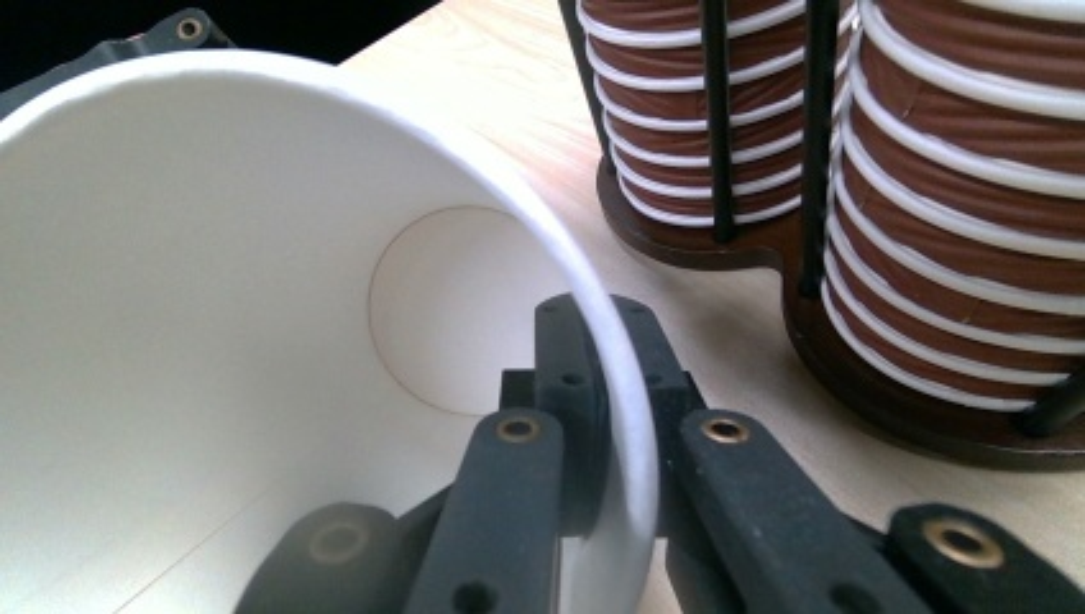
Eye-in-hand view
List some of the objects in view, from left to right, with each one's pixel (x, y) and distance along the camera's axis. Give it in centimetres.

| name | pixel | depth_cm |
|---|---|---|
| brown paper cup | [914, 287] | 12.8 |
| brown paper cup | [953, 344] | 13.1 |
| brown paper cup | [960, 254] | 11.4 |
| brown paper cup | [981, 39] | 8.7 |
| brown paper cup | [1042, 216] | 9.8 |
| brown paper cup | [1050, 144] | 8.9 |

